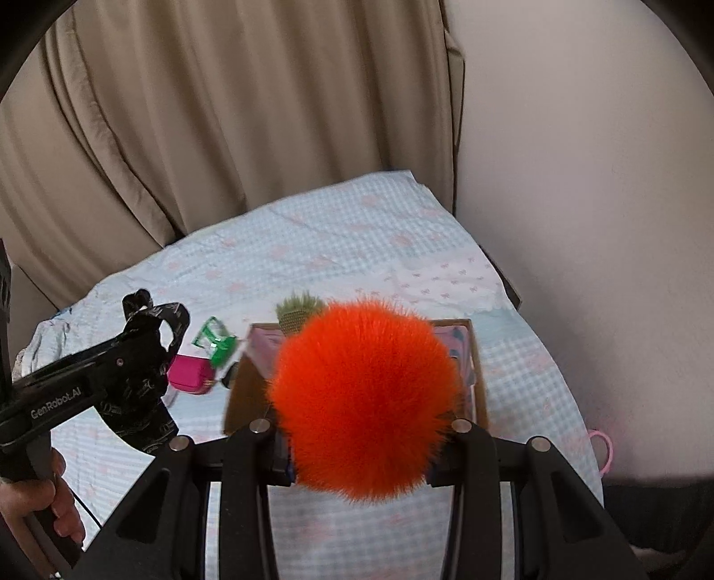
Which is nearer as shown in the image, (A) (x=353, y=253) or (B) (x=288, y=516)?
(B) (x=288, y=516)

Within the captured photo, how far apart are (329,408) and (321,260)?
1.745 feet

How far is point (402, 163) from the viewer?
2.710ft

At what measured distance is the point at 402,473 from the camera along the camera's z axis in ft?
0.228

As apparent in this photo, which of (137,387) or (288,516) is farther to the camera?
(288,516)

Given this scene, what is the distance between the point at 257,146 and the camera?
27.33 inches

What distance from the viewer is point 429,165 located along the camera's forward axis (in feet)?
2.713

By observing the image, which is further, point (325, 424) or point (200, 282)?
point (200, 282)

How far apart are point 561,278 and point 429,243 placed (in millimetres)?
305

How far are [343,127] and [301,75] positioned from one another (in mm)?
215

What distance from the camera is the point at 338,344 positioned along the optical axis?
8.7 cm

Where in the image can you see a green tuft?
(299, 311)

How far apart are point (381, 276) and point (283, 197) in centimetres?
54.6

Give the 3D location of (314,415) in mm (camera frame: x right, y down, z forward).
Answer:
(-13, 33, 77)

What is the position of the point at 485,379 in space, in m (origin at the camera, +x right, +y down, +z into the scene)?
(0.193, 0.111, 0.369)

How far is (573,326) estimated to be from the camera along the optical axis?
1.465ft

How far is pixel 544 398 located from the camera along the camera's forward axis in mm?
330

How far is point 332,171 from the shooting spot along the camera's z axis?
31.68 inches
